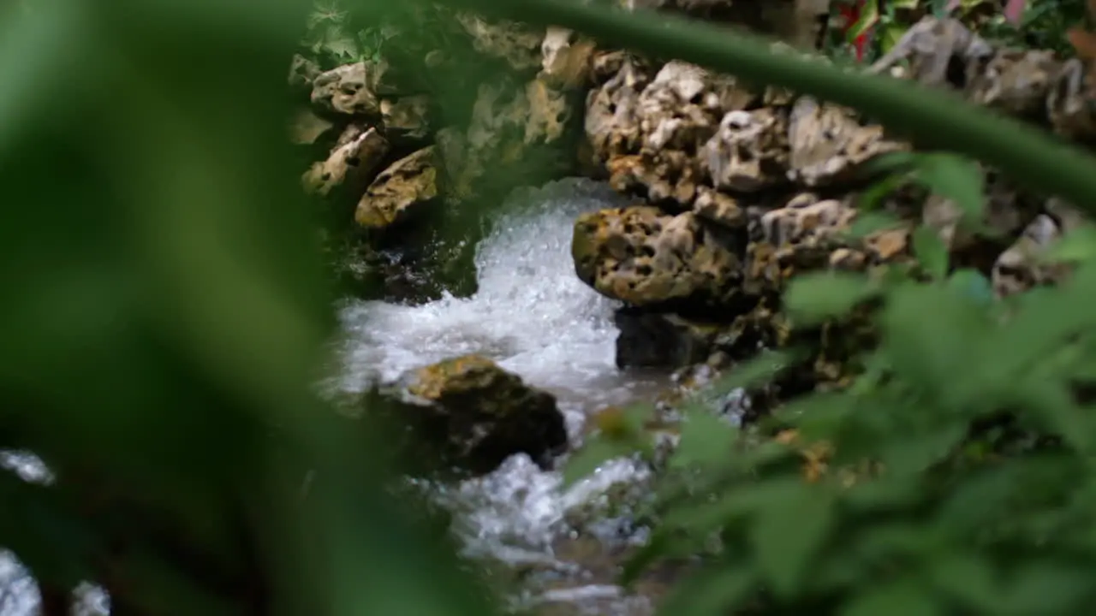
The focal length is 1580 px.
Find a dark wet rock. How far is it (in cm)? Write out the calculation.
Pixel: (480, 414)
Endpoints: (402, 393), (566, 439)
Size in the image = √((566 − 402)² + (439 − 393)²) = 170 px
Physical size ≈ 30.0 cm
Depth = focal length × physical size / size in the image = 1580 × 30.0 / 170 = 278.8 cm
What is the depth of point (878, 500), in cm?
136.3
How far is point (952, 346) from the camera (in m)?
1.341
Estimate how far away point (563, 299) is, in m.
3.614
